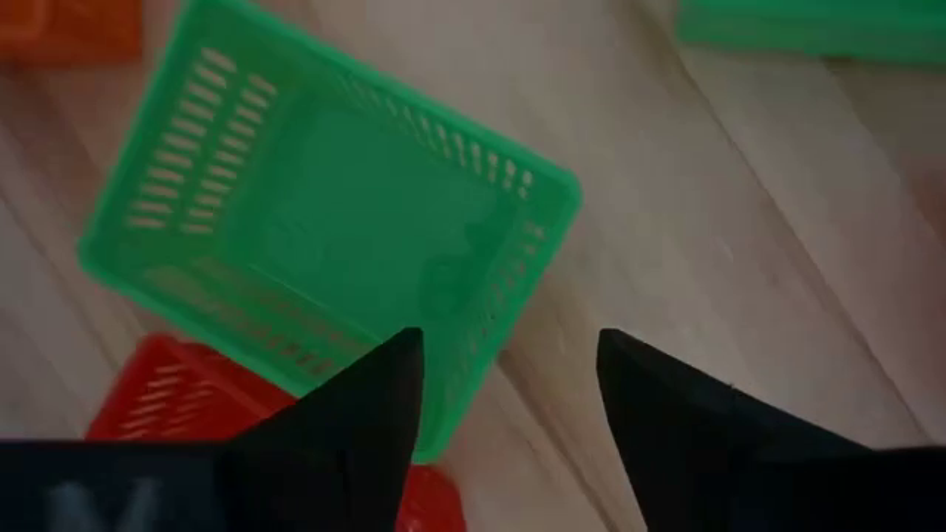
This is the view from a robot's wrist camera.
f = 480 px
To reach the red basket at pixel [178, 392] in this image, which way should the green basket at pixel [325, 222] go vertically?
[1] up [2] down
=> 2
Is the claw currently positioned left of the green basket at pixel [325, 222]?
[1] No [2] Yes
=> 1
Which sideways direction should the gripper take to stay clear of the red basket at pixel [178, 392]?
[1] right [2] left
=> 1
